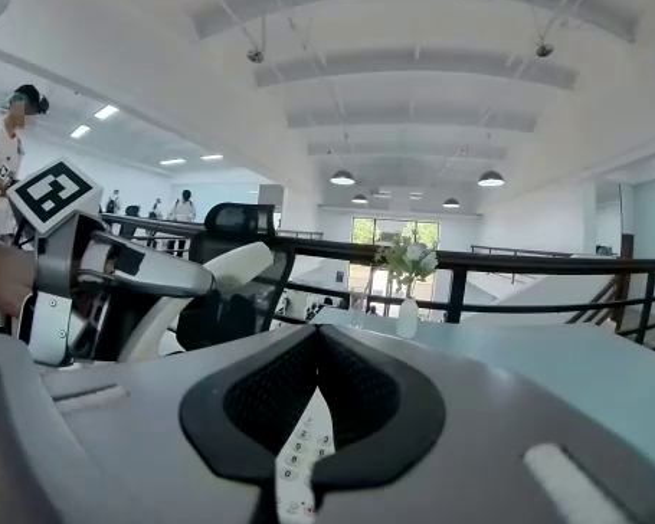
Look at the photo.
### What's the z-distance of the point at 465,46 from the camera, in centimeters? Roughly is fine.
174

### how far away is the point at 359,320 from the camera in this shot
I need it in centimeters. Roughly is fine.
73

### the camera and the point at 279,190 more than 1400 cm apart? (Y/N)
N

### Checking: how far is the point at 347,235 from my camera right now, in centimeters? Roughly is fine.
660

